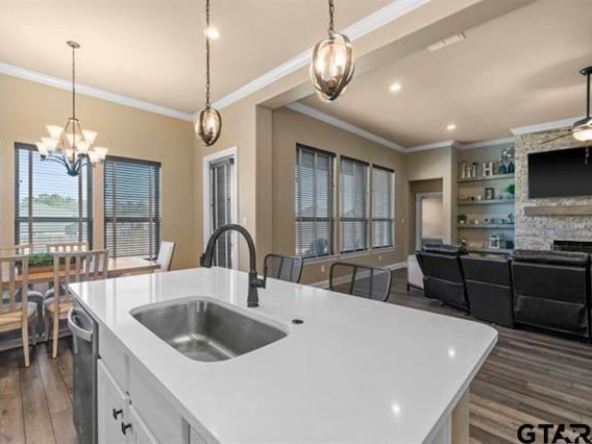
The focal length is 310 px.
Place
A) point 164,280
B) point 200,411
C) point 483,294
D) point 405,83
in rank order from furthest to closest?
1. point 405,83
2. point 483,294
3. point 164,280
4. point 200,411

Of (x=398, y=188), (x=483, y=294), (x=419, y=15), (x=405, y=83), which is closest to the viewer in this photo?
(x=419, y=15)

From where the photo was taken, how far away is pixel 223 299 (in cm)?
155

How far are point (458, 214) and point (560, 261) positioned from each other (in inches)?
198

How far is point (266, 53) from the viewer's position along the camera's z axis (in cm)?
346

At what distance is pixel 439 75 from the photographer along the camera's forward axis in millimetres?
4013

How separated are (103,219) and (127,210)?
372mm

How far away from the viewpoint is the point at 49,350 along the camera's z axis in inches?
115

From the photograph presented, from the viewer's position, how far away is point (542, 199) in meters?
6.19

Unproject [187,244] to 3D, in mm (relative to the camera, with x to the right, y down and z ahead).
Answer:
(-1920, 393, 5382)

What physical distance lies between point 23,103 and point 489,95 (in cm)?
638

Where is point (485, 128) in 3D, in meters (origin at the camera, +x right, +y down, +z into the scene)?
(3.84, -1.90, 6.36)

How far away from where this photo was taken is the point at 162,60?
3.59 metres

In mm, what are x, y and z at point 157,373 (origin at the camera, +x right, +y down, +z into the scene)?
(-371, 406, 818)

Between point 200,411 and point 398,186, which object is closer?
point 200,411

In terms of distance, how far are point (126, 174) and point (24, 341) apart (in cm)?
278

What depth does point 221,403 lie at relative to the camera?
69cm

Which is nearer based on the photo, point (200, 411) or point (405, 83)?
point (200, 411)

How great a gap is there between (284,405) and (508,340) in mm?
3448

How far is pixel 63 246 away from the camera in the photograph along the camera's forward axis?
3882mm

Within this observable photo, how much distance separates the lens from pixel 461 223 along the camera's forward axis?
304 inches

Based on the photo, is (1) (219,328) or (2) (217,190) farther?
(2) (217,190)

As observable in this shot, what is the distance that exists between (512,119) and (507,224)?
252 centimetres
